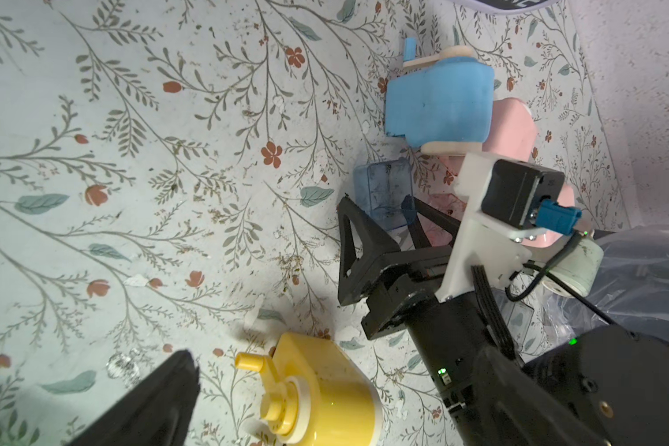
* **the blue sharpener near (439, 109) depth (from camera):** 23 cm
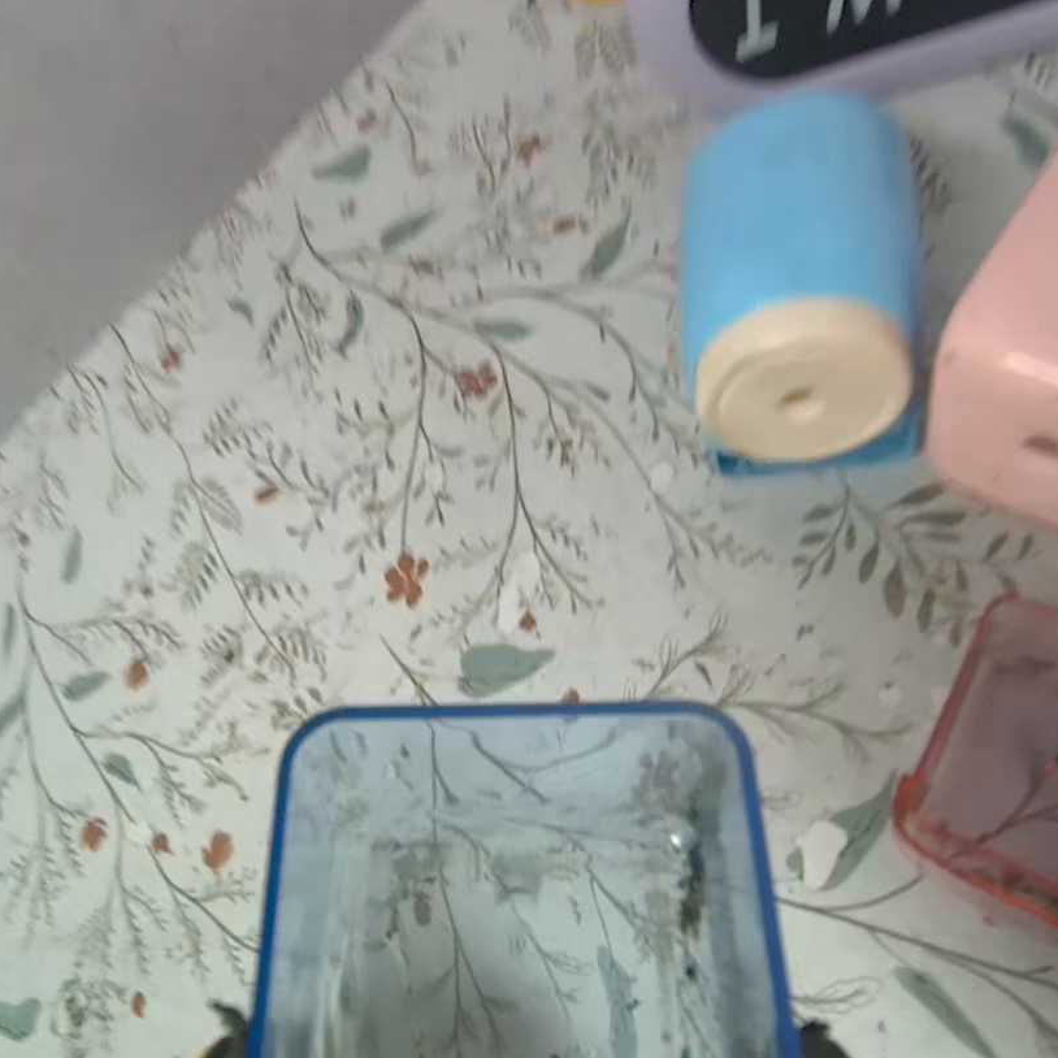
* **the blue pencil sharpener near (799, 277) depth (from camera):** 19 cm
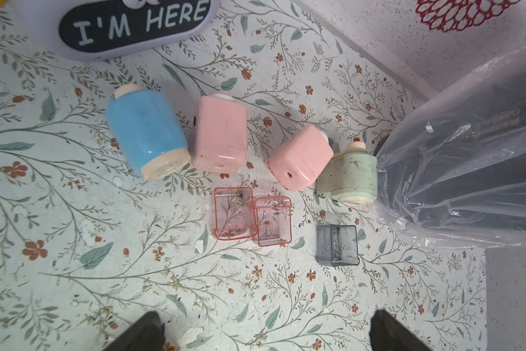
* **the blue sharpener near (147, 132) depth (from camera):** 19 cm
